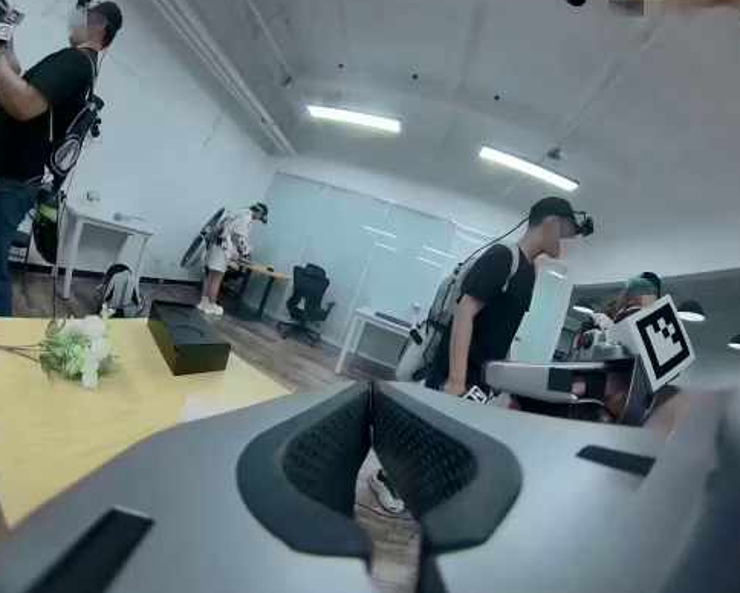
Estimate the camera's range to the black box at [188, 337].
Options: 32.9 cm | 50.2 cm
50.2 cm
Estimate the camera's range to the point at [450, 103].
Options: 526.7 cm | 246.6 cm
246.6 cm
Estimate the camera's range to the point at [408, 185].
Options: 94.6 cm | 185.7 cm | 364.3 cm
364.3 cm
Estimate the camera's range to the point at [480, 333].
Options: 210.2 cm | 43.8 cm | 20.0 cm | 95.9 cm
95.9 cm
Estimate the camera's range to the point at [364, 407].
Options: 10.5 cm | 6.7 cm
10.5 cm
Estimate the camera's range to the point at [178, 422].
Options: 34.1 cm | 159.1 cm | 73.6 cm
34.1 cm
